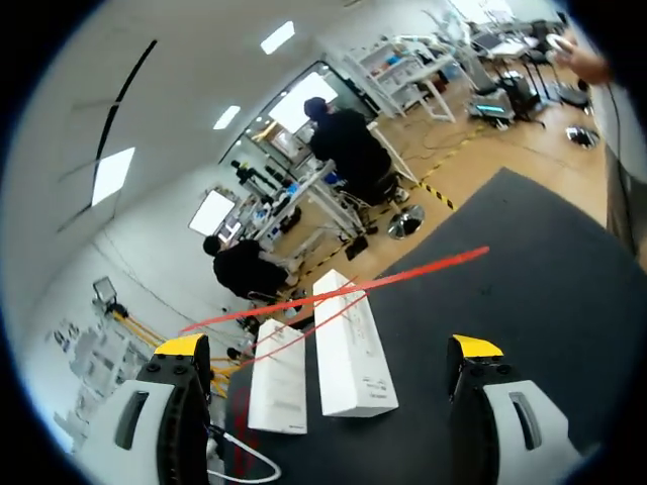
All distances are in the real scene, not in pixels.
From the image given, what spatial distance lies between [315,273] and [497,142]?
232.3 cm

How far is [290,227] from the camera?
3975 mm

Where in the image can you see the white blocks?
(349,345)

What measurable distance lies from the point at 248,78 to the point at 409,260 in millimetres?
4148

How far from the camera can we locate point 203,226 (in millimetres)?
2303

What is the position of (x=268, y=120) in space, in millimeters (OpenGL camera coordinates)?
(-1585, 3318, -4724)

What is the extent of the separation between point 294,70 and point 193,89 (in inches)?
130.55

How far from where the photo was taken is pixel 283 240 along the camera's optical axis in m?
3.846

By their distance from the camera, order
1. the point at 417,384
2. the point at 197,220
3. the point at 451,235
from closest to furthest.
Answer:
the point at 417,384 < the point at 451,235 < the point at 197,220

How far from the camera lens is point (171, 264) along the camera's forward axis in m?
2.404

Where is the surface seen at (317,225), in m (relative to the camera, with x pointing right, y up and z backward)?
(-0.160, 0.314, -3.106)

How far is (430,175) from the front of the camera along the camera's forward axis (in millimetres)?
1837

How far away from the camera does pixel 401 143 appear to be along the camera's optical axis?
9.041 ft

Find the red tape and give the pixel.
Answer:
(425, 265)

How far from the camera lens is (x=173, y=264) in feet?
7.977

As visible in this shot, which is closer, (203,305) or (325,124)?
(325,124)

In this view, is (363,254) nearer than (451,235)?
No

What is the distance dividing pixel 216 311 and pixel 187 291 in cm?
49.9

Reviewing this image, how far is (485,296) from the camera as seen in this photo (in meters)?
0.266
